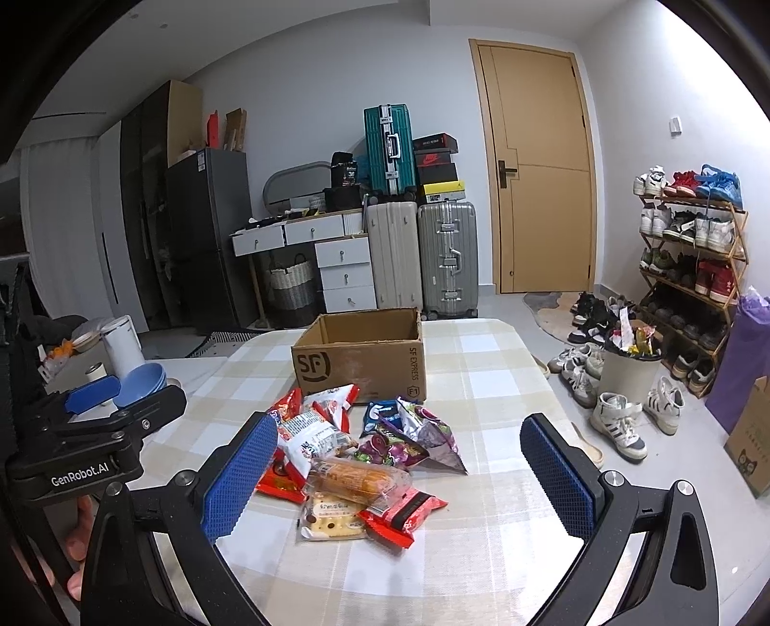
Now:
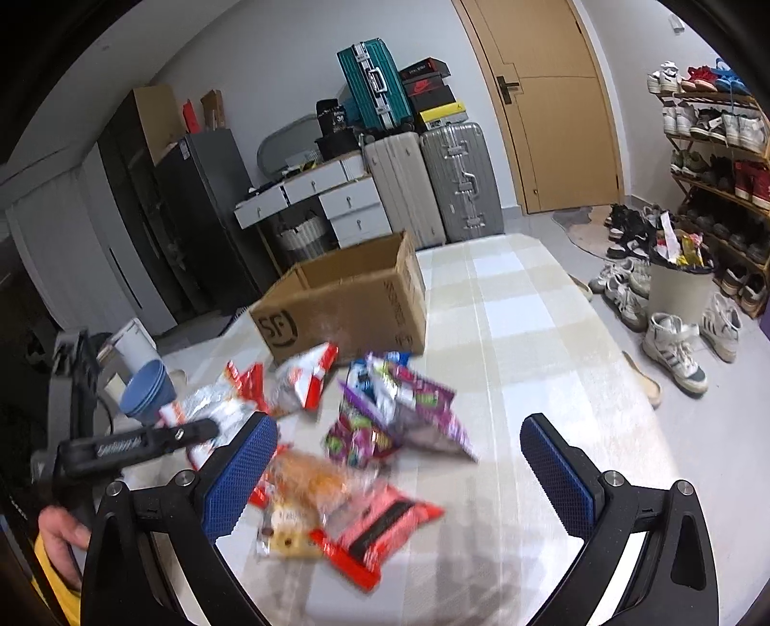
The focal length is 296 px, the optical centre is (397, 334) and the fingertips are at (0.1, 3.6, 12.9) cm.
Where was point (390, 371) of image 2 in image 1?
[415, 409]
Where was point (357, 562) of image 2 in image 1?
[396, 530]
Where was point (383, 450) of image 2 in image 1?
[411, 460]
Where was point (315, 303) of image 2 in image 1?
[351, 352]
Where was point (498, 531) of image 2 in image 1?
[485, 521]
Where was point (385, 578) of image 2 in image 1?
[415, 542]
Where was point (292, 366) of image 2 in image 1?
[325, 397]
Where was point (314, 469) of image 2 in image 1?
[366, 468]
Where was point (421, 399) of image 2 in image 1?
[439, 428]
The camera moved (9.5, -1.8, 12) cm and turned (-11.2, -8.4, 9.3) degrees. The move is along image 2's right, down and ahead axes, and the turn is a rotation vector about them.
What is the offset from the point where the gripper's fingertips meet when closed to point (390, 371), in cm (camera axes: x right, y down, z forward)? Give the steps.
Match in image 1: (415, 409)
Lens distortion: small
Without the rotation = (415, 409) rotated by (11.2, 8.4, -9.3) degrees = (465, 343)
Shift in x = 465 − 390 = 75 px
Pixels from centre = 465 − 397 = 68 px
Depth = (focal length × move right − pixels from centre × move ahead) / shift = (296 × 9.5 − 68 × 12) / 75 = (2812 − 816) / 75 = 1996 / 75 = 26.6 cm
Right of the camera = (x − centre x) × depth / focal length = (390 − 397) × 26.6 / 296 = -0.6 cm
Down from the camera = (y − centre y) × depth / focal length = (371 − 334) × 26.6 / 296 = 3.3 cm
Offset = (right, down, depth) − fingertips = (-0.6, 3.3, 26.6) − (0.1, 3.6, 12.9) = (-0.7, -0.3, 13.7) cm
Between the fingers? no
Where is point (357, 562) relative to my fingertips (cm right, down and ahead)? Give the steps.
Match in image 1: (396, 530)
Lens distortion: too large to triangulate
Estimated depth ≈ 16.0 cm
Right of the camera ≈ -2.8 cm
Down from the camera ≈ 15.9 cm
Offset = (right, down, depth) − fingertips = (-2.8, 15.9, 16.0) − (0.1, 3.6, 12.9) = (-2.9, 12.3, 3.1) cm
Between the fingers? no
